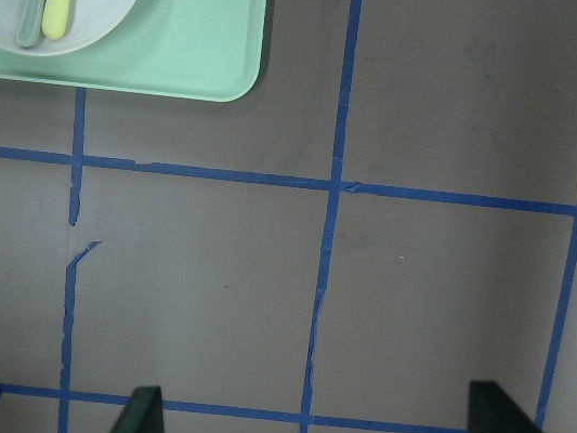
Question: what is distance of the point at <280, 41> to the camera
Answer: Close to 0.457 m.

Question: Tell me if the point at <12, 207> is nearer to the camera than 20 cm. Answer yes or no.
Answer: No.

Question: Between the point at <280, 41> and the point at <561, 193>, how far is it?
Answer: ~0.300 m

